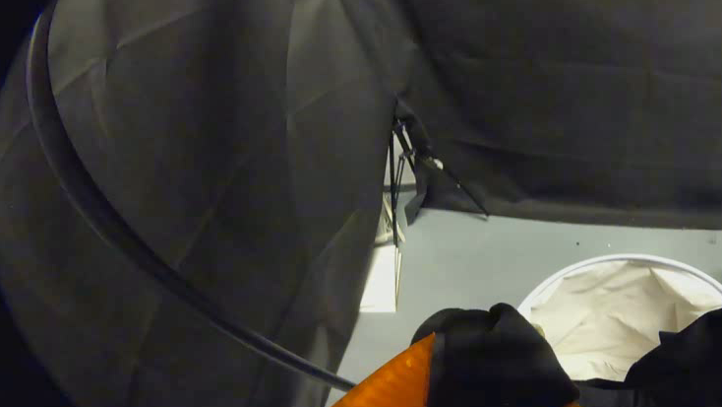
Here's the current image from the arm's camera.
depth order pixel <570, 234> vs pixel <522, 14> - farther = pixel <570, 234>
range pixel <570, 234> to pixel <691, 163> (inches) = 18.7
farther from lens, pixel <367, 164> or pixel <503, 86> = pixel <367, 164>
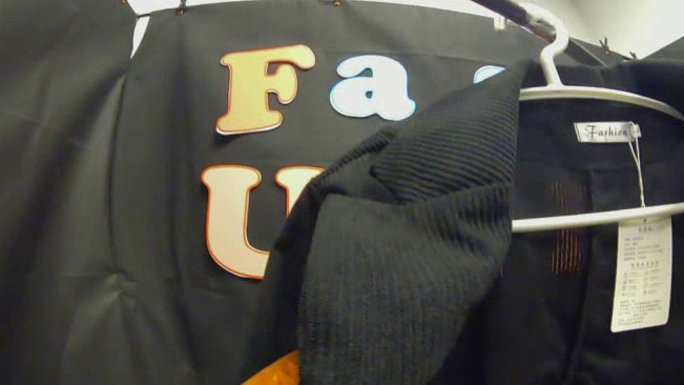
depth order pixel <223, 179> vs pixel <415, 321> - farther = pixel <223, 179>
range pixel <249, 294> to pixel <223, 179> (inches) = 13.0
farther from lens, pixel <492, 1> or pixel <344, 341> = pixel <492, 1>
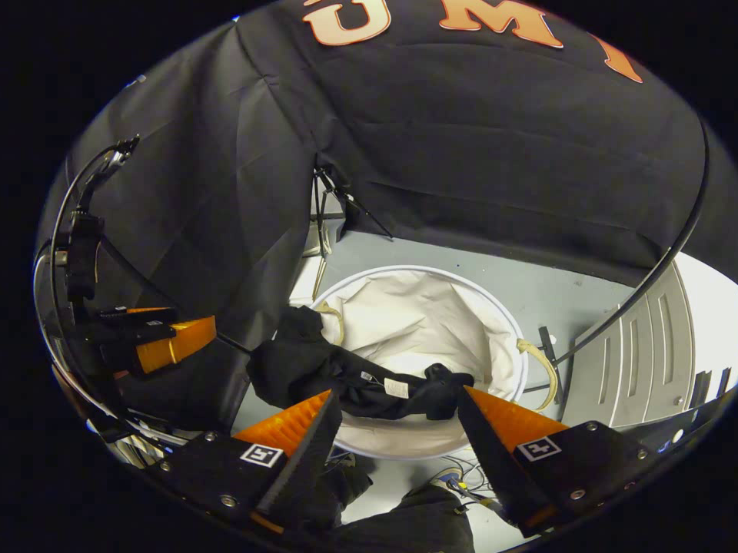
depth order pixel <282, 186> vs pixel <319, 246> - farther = pixel <319, 246>
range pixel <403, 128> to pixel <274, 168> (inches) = 18.9
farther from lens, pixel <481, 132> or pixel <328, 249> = pixel <328, 249>
